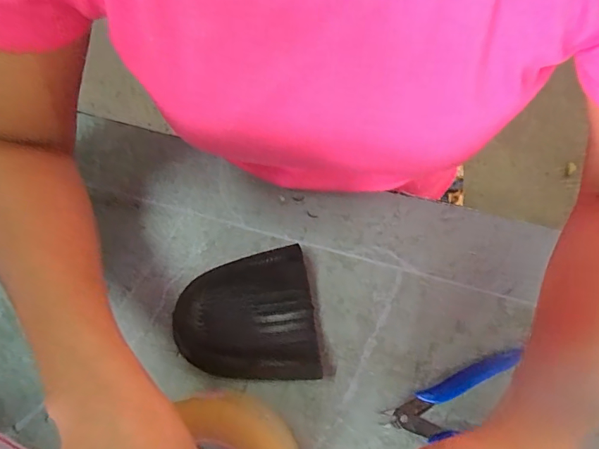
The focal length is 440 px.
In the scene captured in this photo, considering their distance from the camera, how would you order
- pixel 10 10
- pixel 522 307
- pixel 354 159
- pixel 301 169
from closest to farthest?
1. pixel 10 10
2. pixel 354 159
3. pixel 301 169
4. pixel 522 307

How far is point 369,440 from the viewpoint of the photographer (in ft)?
1.11

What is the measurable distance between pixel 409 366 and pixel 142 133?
0.998 feet

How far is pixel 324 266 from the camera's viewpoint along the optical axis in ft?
1.19

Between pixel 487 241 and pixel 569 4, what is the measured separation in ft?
0.72

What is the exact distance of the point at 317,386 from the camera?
1.123 feet

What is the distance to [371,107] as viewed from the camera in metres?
0.23

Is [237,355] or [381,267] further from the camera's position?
[381,267]

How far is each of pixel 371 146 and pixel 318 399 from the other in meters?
0.20

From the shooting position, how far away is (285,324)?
1.096 feet

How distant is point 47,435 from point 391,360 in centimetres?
27.3

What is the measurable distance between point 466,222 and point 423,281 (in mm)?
64

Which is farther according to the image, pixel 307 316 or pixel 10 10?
pixel 307 316

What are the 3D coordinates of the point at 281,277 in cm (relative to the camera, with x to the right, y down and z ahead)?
(-1.4, 4.1, 34.2)

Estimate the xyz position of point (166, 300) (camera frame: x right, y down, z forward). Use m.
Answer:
(-0.108, 0.062, 0.360)

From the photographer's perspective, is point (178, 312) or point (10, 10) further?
point (178, 312)

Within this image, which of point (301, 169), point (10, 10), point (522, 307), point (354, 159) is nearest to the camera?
point (10, 10)

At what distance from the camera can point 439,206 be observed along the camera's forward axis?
377 millimetres

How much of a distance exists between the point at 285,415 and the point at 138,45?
0.27 metres

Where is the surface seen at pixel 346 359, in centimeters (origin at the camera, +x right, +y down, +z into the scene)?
(3.7, 10.6, 34.7)

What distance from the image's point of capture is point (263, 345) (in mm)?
330

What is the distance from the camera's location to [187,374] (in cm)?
34.6

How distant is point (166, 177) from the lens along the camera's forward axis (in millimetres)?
386
